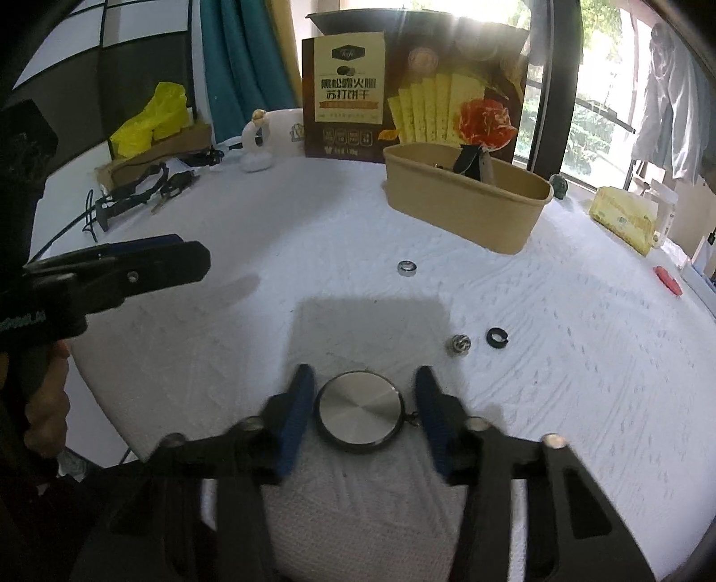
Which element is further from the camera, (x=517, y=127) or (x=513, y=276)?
(x=517, y=127)

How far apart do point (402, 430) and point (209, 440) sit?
0.079 m

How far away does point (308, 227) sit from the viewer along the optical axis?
234 mm

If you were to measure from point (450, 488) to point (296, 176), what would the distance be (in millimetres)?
366

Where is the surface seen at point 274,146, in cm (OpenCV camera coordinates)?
(-14.9, -26.3, 40.0)

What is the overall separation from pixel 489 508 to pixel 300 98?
2.230ft

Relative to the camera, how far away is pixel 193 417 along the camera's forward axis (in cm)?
10.8

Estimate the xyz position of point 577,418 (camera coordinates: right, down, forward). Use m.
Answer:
(0.117, 0.064, 0.104)

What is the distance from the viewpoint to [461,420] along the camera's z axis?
7.8cm

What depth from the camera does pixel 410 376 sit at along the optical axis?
131 mm

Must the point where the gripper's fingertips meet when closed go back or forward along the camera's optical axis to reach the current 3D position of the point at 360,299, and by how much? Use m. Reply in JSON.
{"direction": "forward", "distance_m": 0.041}

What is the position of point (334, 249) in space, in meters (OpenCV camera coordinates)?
(-0.022, -0.039, 0.210)

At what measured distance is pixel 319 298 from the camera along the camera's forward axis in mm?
169

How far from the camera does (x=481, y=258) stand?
20.5cm

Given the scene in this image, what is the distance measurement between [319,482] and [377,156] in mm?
409

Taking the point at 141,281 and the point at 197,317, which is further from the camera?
the point at 197,317

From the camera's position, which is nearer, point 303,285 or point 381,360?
point 381,360

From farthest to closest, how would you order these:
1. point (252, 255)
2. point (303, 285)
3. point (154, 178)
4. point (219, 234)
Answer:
point (154, 178) → point (219, 234) → point (252, 255) → point (303, 285)

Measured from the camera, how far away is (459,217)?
0.217 metres

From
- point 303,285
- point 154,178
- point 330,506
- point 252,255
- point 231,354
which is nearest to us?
point 330,506

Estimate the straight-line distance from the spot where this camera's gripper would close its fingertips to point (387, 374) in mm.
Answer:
12

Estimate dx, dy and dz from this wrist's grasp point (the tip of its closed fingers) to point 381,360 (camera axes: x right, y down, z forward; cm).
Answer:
(0.9, -0.5, 0.9)

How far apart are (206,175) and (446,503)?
19.41 inches

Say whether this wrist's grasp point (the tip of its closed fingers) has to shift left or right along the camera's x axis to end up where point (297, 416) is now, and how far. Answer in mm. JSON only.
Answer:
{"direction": "left", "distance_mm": 24}

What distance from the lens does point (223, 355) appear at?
136 millimetres

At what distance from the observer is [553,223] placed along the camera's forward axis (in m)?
0.269

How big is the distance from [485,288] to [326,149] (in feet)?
1.136
